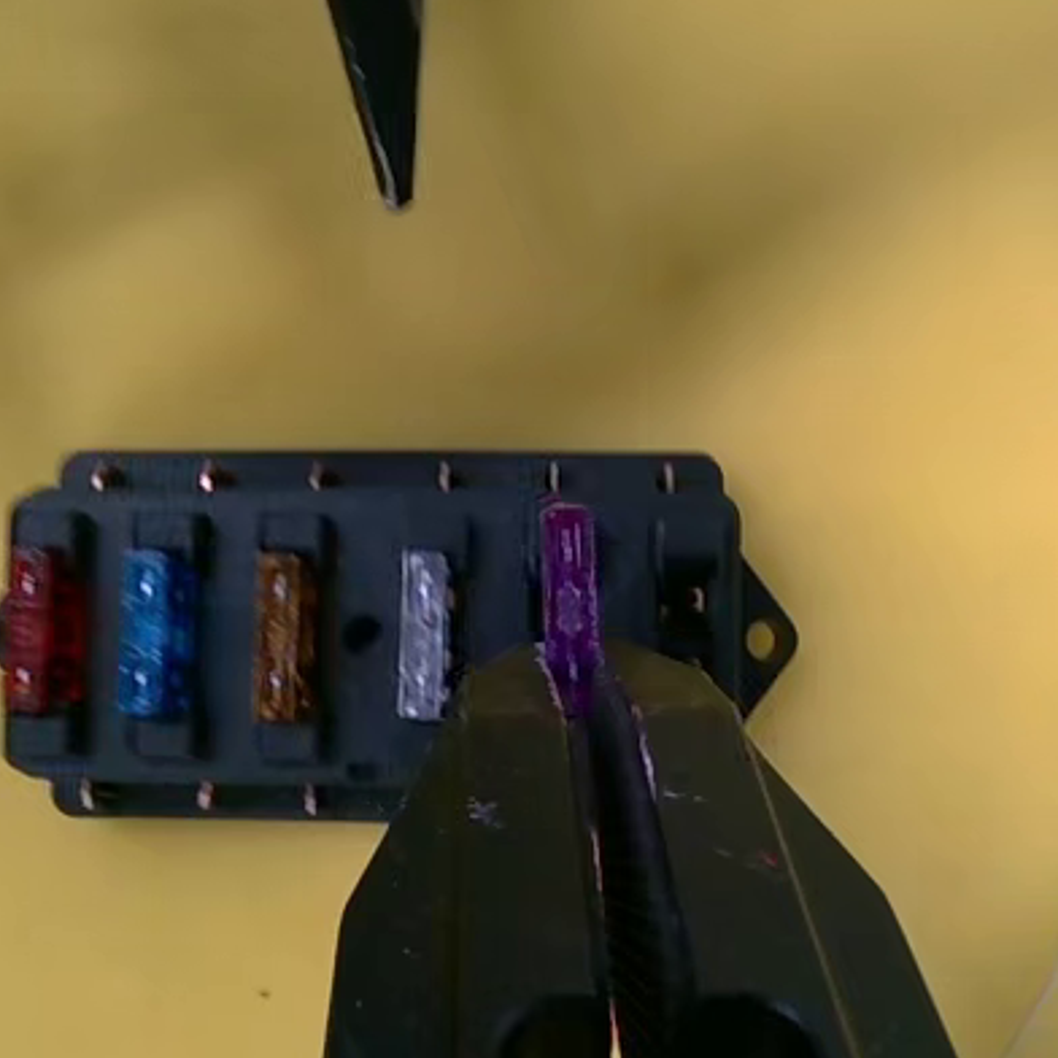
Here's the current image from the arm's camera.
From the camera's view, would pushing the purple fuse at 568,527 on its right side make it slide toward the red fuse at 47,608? Yes.
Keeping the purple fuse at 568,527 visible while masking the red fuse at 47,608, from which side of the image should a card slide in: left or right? Left.
